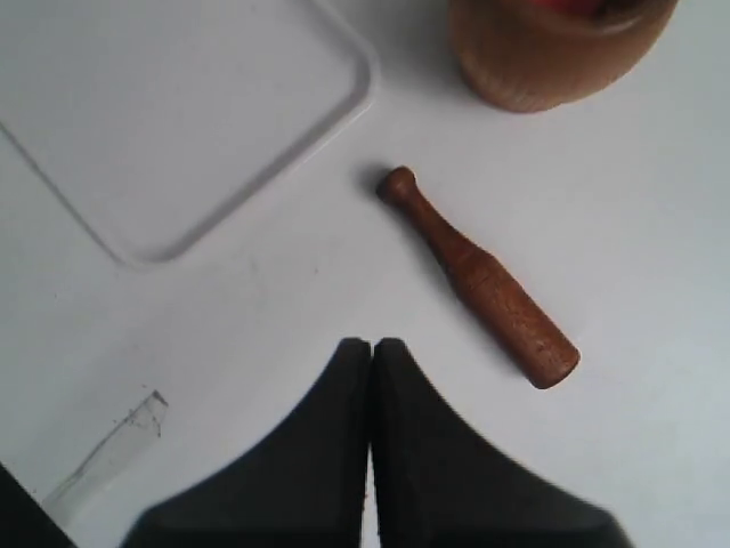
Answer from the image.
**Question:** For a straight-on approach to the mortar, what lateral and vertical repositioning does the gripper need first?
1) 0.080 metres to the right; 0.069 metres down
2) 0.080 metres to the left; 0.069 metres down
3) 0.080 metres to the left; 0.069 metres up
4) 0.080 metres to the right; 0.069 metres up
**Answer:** 4

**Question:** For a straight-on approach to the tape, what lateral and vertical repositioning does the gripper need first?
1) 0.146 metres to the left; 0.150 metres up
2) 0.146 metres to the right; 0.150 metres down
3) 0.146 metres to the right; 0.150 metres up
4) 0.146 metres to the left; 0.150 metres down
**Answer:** 4

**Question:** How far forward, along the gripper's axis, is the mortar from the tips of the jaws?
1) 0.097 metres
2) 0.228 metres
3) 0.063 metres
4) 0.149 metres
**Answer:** 4

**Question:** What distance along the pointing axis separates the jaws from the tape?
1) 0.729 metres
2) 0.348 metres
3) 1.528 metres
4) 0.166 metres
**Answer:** 4

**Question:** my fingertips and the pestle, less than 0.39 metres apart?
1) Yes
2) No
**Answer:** 1

